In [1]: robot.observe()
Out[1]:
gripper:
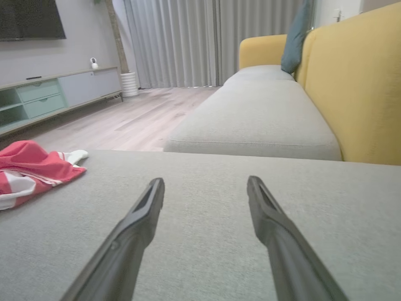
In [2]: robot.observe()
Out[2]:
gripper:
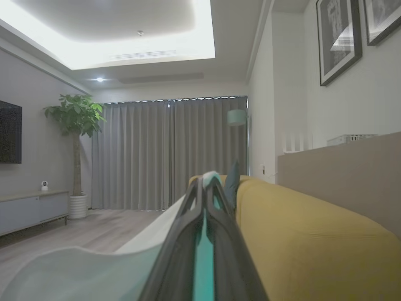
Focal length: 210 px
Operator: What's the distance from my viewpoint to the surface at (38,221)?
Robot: 2.375 m
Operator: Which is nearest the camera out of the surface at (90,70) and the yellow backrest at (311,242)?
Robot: the yellow backrest at (311,242)
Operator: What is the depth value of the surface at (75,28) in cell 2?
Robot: 2.705 m
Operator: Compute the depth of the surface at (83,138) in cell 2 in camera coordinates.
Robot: 3.868 m
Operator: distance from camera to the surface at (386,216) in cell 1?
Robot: 0.250 m
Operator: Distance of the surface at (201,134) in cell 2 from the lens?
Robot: 3.924 m
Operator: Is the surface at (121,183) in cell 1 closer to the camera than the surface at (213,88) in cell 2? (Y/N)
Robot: Y
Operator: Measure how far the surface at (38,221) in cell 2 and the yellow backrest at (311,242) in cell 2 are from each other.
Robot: 2.993 m
